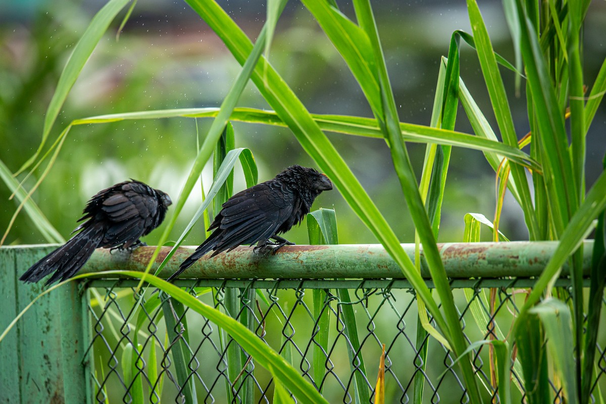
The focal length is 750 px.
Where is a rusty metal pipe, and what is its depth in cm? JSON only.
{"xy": [339, 261], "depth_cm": 112.9}
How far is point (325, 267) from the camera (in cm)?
114.2
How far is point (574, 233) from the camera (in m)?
0.89
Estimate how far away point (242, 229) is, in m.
1.39
